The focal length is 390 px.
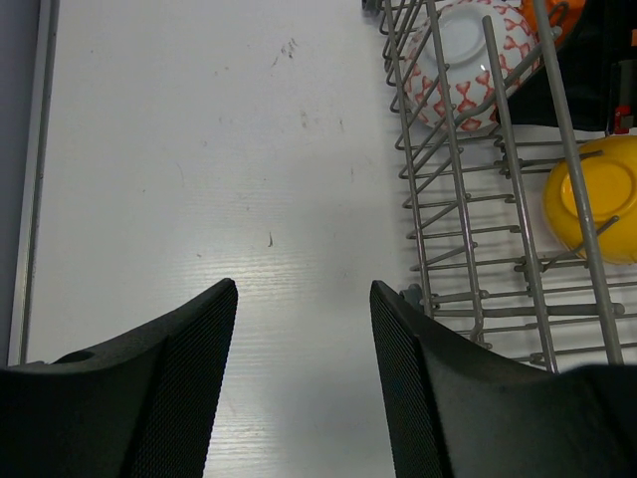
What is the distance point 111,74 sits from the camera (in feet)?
1.34

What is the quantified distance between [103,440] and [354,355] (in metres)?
0.32

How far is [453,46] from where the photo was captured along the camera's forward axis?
1.047 ft

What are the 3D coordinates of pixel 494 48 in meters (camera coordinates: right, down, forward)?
(0.094, -0.102, 0.204)

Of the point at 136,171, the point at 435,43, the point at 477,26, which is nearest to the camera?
the point at 435,43

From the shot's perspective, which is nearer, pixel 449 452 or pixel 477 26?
pixel 449 452

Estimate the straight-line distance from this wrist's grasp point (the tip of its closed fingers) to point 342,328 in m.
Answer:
0.23

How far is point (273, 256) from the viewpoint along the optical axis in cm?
37.9

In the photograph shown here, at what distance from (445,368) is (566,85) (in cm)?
28.0

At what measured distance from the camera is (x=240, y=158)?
397 mm

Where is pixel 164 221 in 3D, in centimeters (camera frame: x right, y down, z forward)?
(-14.9, -2.0, 38.0)

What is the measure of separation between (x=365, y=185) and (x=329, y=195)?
0.04 meters

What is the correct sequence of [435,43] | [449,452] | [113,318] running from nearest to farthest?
1. [449,452]
2. [435,43]
3. [113,318]

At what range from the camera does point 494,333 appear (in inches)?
14.80

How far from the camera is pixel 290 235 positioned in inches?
15.14

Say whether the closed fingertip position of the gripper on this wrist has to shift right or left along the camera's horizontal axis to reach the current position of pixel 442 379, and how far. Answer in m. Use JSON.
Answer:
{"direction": "right", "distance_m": 0.027}

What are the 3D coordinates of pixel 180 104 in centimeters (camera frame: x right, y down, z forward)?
(-14.3, -14.4, 40.5)

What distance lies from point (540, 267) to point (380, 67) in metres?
0.27

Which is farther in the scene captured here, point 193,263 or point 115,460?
point 193,263

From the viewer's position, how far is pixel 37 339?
35.1cm

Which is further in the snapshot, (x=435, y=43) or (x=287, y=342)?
(x=287, y=342)

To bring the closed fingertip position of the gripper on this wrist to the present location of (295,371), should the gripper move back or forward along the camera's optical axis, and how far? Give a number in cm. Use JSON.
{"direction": "forward", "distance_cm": 21.0}

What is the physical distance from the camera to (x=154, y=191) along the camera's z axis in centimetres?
38.5

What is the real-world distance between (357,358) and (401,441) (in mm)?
274

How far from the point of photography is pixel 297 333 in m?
0.37

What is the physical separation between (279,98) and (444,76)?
212 mm

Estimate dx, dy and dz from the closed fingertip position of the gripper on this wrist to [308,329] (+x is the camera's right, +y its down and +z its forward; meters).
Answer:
(-0.003, 0.065, 0.218)
